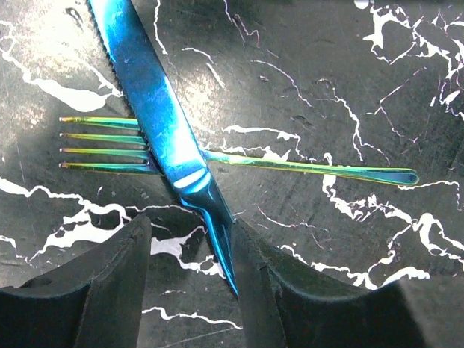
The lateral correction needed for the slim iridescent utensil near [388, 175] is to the right.
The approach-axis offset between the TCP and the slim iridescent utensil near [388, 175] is 4.9 cm.
